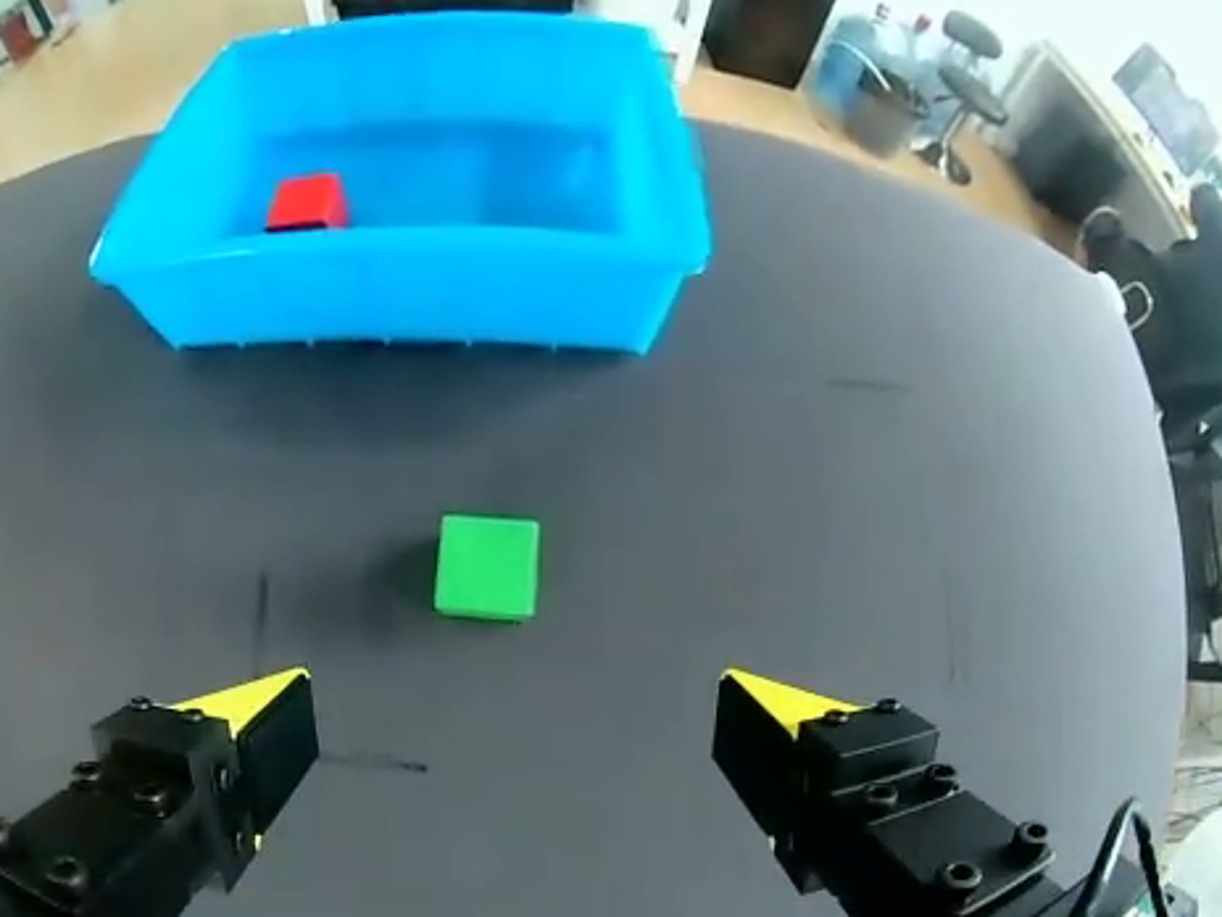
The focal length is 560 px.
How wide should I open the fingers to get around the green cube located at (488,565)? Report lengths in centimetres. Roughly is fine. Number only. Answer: 3
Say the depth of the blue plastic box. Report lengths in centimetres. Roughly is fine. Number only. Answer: 20
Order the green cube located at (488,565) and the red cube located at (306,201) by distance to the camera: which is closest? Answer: green cube
